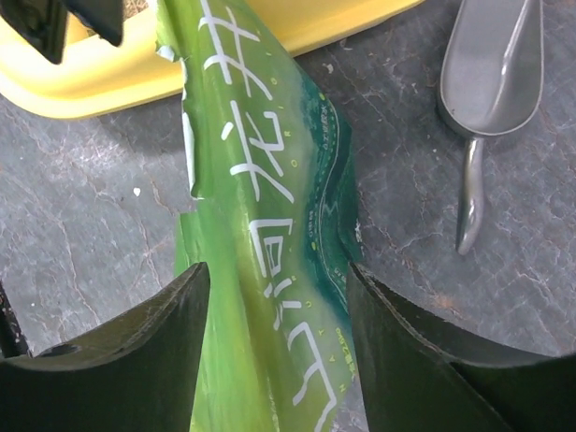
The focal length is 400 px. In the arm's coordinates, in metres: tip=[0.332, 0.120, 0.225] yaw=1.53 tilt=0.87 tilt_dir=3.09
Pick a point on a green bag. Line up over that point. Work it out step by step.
Green bag: at (271, 223)
Where the gripper would land: (277, 270)
Gap right in the image ~ -0.003 m
Gap up in the image ~ 0.018 m
Image right, in the arm's axes = (cos(yaw), sin(yaw)) = (cos(1.53), sin(1.53)) = (0.041, 0.999)
Image up, in the arm's axes = (-sin(yaw), cos(yaw)) = (-0.999, 0.041)
Move = gap right * image right + gap up * image up = -0.003 * (0.041, 0.999) + 0.018 * (-0.999, 0.041) = (-0.018, -0.002) m
Target = tip + move = (0.332, 0.120) + (-0.018, -0.002) = (0.314, 0.118) m
Distance to move = sqrt((-0.018)**2 + (-0.002)**2) = 0.018 m
Already lined up (within 0.02 m)? 0.018 < 0.02, so yes
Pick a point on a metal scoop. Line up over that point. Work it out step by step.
Metal scoop: at (492, 72)
Where the gripper would land: (277, 270)
Gap right in the image ~ 0.188 m
Gap up in the image ~ 0.147 m
Image right, in the arm's axes = (cos(yaw), sin(yaw)) = (cos(1.53), sin(1.53)) = (0.041, 0.999)
Image up, in the arm's axes = (-sin(yaw), cos(yaw)) = (-0.999, 0.041)
Move = gap right * image right + gap up * image up = 0.188 * (0.041, 0.999) + 0.147 * (-0.999, 0.041) = (-0.139, 0.194) m
Target = tip + move = (0.332, 0.120) + (-0.139, 0.194) = (0.193, 0.314) m
Distance to move = sqrt((-0.139)**2 + 0.194**2) = 0.239 m
Already lined up (within 0.02 m)? 0.239 >= 0.02, so no
